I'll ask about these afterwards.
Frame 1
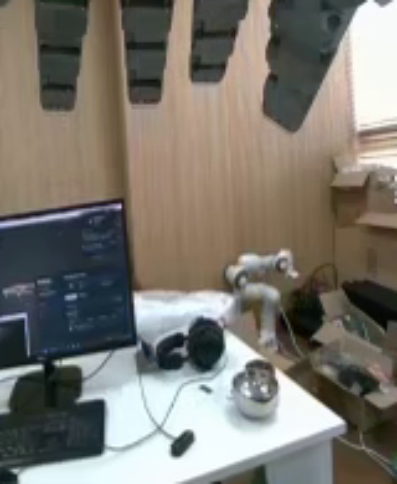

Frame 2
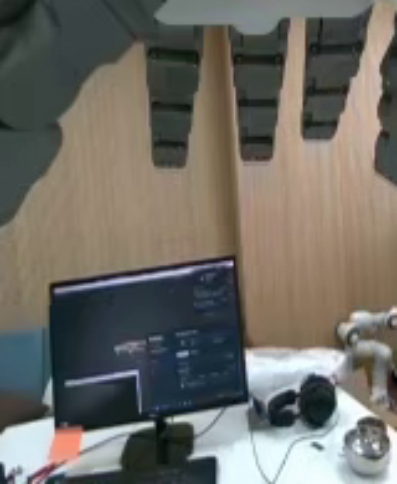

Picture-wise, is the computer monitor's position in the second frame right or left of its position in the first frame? right
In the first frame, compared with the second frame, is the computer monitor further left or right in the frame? left
